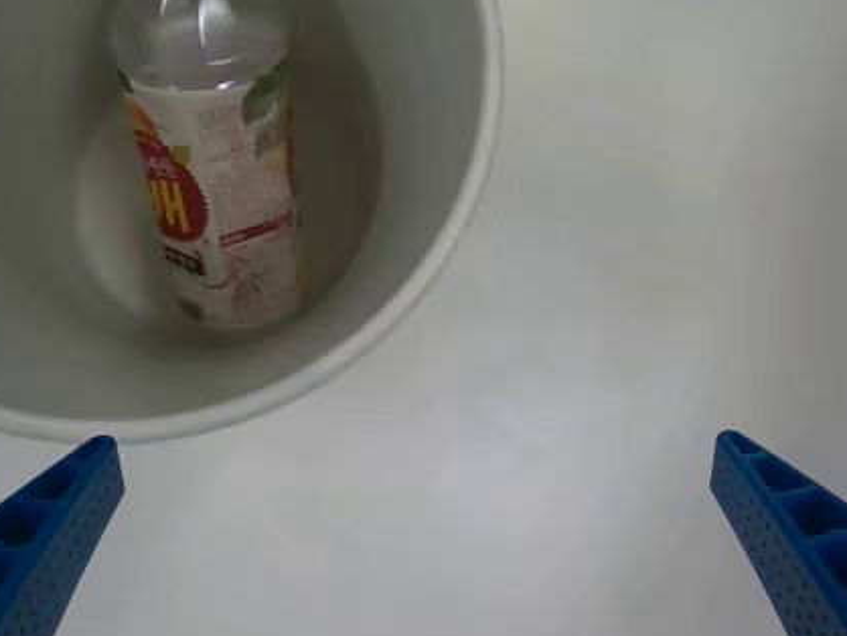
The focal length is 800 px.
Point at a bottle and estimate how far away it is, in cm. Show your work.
Pixel: (207, 94)
Edge pixels: (130, 110), (287, 71)
Span in the image = sqrt((287 - 130)**2 + (110 - 71)**2) = 162 px
Actual span ~ 6.3 cm
Distance from the camera = focal length * actual span / span in the image = 800 * 6.3 / 162 = 31.1 cm
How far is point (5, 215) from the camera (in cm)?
33.3
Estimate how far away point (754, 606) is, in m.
0.447
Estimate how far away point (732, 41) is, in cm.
49.7
